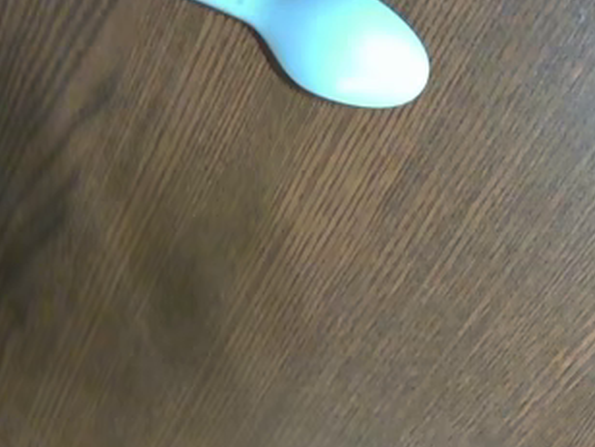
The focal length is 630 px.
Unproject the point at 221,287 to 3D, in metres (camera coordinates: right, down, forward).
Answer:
(-0.027, 0.024, 0.232)

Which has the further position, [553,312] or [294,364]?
[294,364]

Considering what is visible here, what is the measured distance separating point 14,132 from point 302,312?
120 mm

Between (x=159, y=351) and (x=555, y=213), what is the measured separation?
15.3 cm

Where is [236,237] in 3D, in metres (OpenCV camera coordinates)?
(-0.021, 0.005, 0.226)

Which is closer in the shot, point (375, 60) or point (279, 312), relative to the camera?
point (375, 60)

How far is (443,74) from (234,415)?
0.148 m

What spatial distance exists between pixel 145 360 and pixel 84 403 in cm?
3.5

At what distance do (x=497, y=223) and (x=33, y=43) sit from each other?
0.550 ft

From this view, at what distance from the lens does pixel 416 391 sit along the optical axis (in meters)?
0.224

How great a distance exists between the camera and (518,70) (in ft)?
0.630

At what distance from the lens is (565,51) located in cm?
18.8

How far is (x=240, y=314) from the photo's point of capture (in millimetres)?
233

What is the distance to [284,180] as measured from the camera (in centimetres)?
21.8

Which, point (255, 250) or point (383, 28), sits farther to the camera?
point (255, 250)

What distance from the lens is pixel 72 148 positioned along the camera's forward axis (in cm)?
23.3

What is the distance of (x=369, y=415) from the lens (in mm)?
230

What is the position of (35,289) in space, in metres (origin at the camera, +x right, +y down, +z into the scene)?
(-0.099, 0.026, 0.250)

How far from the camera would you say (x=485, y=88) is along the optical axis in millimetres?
195

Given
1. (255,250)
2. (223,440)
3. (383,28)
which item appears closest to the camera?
(383,28)

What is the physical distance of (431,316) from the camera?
0.709ft

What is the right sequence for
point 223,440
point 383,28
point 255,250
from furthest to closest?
point 223,440 → point 255,250 → point 383,28
